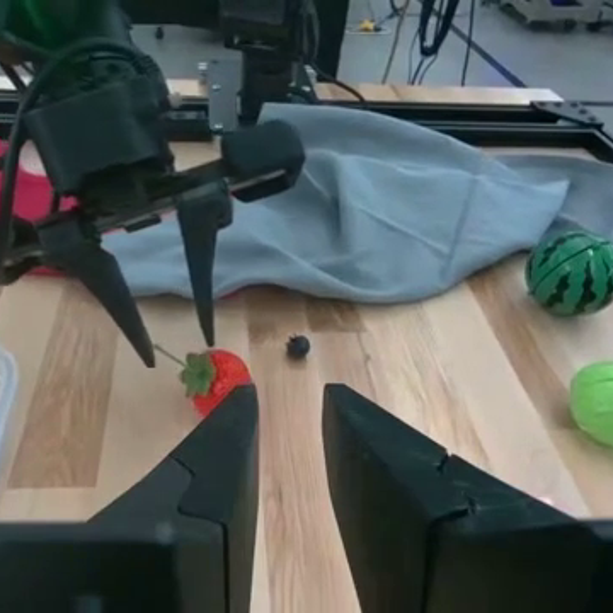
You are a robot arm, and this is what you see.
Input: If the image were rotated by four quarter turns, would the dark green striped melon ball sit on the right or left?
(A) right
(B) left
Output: (A)
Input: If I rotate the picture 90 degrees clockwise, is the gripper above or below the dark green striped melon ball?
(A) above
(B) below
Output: (A)
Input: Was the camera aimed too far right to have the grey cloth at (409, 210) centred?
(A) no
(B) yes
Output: (A)
